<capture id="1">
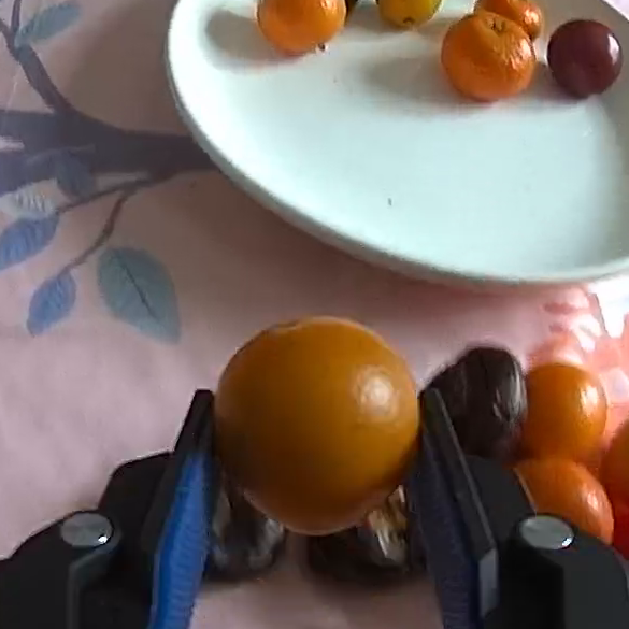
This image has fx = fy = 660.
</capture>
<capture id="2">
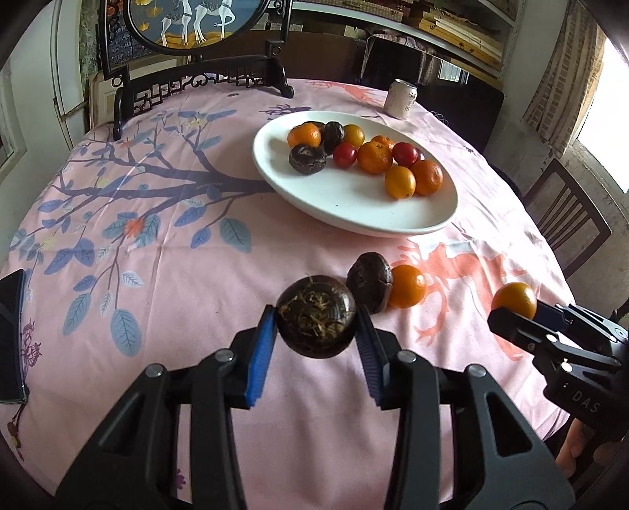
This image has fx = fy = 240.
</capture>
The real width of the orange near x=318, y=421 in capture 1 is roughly 0.033 m.
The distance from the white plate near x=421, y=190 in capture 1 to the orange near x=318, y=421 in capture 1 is 0.182 m.
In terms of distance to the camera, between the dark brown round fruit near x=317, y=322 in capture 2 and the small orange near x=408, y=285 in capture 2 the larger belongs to the small orange.
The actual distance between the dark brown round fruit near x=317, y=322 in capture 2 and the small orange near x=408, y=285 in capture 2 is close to 0.095 m.
